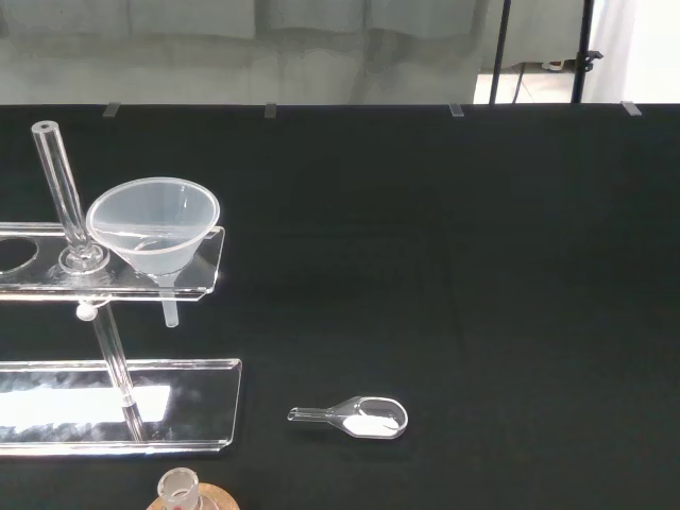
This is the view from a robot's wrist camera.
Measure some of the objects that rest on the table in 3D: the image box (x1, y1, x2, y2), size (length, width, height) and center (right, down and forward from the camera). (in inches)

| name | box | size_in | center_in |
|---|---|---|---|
| clear glass weighing scoop | [288, 396, 408, 439] | [4.0, 1.1, 0.7] | [0.3, 5.8, 22.9] |

